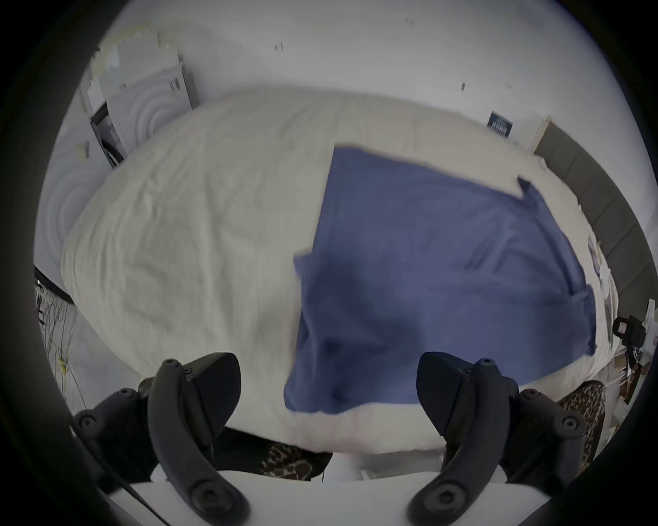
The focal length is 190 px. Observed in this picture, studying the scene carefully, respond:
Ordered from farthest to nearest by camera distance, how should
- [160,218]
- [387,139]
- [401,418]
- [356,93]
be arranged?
[356,93] → [387,139] → [160,218] → [401,418]

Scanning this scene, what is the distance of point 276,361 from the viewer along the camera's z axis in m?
0.153

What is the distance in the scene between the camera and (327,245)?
21.1 cm

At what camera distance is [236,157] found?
305 millimetres

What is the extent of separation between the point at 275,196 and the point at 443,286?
24.1cm

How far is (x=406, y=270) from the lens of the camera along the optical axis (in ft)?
0.653

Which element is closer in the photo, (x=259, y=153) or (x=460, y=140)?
(x=259, y=153)

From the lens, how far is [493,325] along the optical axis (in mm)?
166

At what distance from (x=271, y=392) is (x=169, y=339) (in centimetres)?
12.5

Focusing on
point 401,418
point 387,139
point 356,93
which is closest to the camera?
point 401,418

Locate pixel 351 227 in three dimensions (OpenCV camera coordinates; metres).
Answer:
(0.026, -0.042, 0.223)

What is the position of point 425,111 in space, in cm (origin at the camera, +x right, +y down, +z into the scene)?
(39.2, -62.2, 56.5)

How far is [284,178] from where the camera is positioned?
26.9cm

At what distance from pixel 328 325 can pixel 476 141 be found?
0.728 meters

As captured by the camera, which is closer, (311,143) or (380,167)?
(380,167)

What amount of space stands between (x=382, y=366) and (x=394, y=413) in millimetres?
47

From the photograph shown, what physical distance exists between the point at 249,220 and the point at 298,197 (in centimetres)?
7.2

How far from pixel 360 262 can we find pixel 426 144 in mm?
364

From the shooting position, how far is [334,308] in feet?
0.576

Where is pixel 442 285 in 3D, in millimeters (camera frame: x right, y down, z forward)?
(125, 25, 191)

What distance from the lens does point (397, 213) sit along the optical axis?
23.9cm

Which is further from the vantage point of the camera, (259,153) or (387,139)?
(387,139)

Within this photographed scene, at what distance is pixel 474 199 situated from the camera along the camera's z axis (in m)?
0.269
